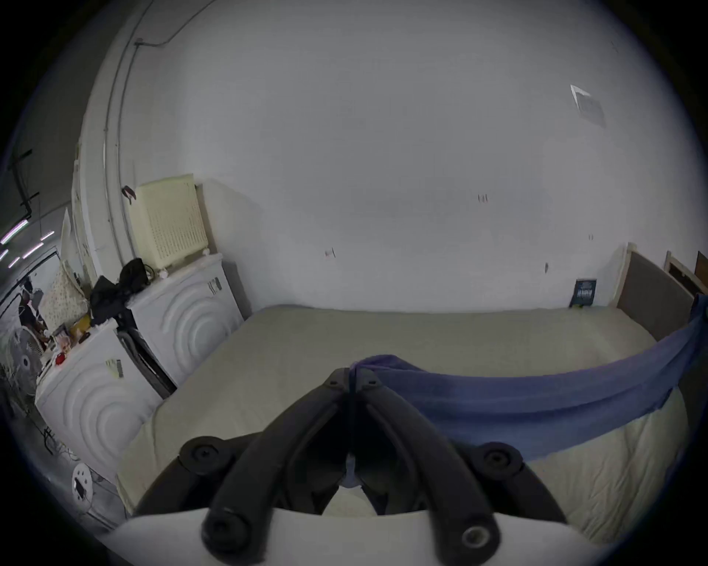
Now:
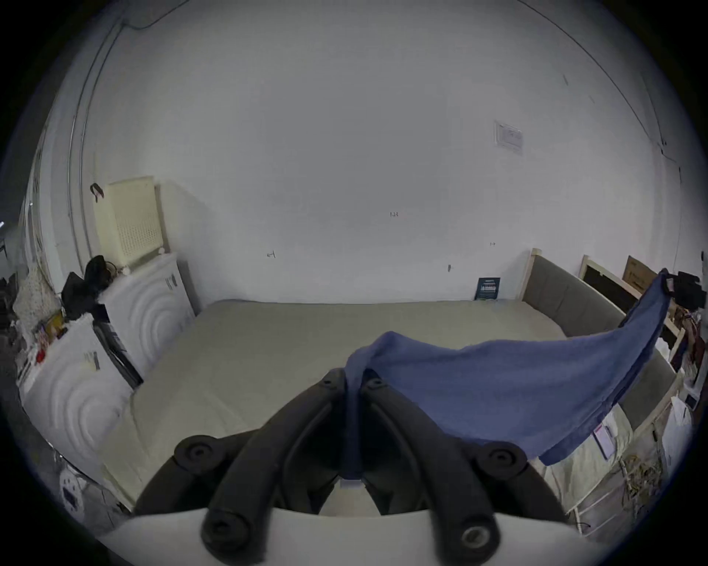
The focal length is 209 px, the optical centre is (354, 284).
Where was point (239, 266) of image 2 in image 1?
[293, 268]
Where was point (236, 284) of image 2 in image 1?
[289, 287]
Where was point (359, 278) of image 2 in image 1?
[440, 281]
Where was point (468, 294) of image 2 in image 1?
[564, 300]
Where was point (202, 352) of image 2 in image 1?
[241, 369]
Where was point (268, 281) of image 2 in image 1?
[326, 285]
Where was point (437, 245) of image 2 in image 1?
[533, 238]
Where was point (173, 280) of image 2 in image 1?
[217, 283]
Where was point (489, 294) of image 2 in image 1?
[585, 300]
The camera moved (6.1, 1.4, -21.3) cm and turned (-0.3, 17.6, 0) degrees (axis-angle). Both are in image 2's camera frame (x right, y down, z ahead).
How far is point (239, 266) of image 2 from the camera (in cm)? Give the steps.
Same point in image 1: (293, 268)
Lens distortion: too large to triangulate
Depth by eye ≈ 106.8 cm
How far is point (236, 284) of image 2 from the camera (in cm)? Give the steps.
Same point in image 1: (289, 287)
Lens distortion: too large to triangulate
Depth by eye ≈ 111.5 cm
